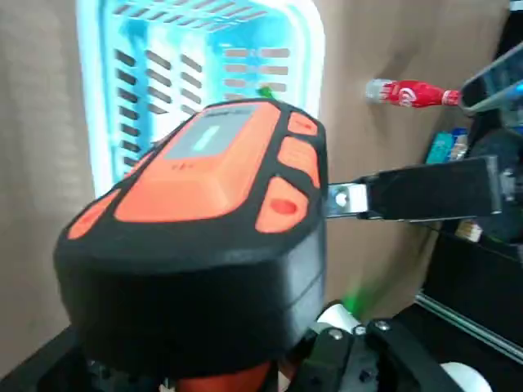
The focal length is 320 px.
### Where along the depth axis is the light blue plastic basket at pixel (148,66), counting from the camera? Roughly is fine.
Roughly 401 millimetres.

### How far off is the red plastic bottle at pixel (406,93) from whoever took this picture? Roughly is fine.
I'd estimate 641 millimetres.

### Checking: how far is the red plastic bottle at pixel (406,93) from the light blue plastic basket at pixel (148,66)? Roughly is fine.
It's about 502 millimetres.

